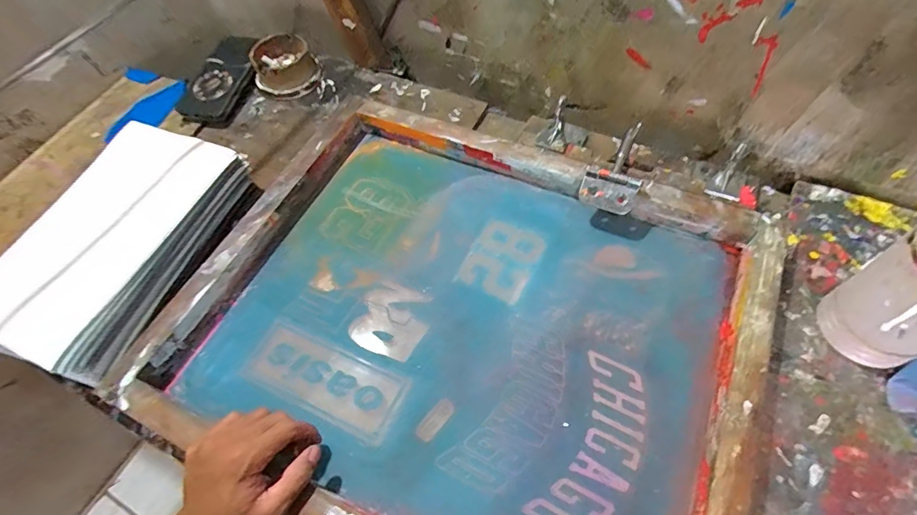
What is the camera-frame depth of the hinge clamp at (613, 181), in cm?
52.6
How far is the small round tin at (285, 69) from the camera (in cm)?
69.7
